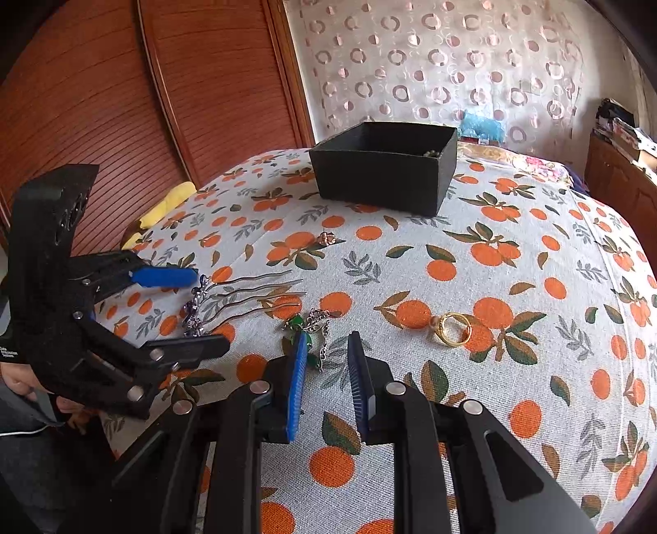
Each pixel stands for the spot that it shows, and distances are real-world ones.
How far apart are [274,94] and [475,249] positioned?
130.4cm

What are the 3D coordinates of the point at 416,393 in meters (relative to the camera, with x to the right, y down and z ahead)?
(0.029, 0.038, 0.072)

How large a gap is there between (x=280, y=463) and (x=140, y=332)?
0.557 feet

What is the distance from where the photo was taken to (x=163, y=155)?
706 mm

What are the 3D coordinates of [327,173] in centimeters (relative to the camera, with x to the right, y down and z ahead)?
(0.0, -10.2, 23.6)

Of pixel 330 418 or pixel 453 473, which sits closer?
pixel 453 473

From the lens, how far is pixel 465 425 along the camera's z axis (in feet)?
0.189

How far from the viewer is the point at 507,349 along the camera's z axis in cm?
11.2

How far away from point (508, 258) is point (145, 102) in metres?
1.059

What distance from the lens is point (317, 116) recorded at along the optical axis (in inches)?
79.43

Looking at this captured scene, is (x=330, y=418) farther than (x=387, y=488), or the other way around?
(x=330, y=418)

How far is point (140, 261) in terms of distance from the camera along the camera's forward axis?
0.169 metres

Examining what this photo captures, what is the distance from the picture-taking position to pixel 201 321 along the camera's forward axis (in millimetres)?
172

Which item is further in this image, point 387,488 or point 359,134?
point 359,134

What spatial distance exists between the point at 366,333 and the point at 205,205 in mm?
314

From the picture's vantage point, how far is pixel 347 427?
106mm

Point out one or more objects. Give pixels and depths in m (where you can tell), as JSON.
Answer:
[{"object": "wooden panel wall", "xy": [164, 103], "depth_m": 0.590}, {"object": "gold ring", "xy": [452, 329]}]

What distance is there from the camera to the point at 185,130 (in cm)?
71.4
